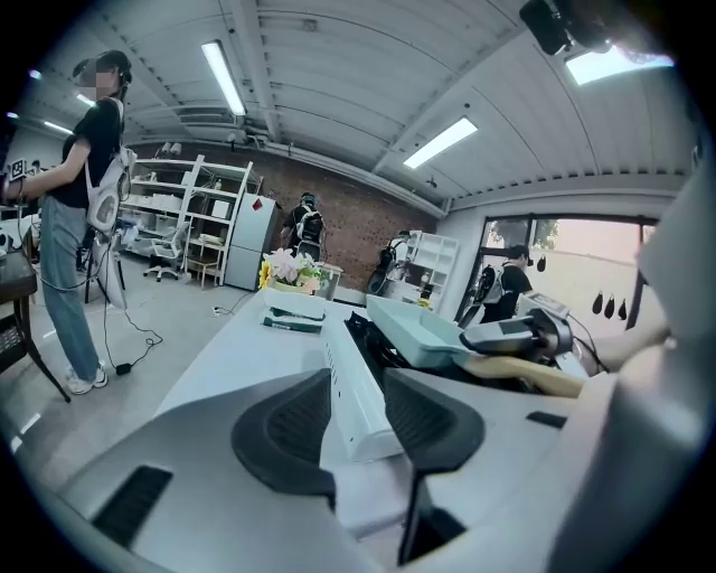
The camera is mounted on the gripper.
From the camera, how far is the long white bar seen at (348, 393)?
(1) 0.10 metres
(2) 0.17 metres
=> 2
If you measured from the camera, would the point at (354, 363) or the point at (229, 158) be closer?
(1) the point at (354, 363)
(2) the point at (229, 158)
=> 1
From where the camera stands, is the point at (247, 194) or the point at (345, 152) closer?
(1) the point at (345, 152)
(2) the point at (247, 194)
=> 2
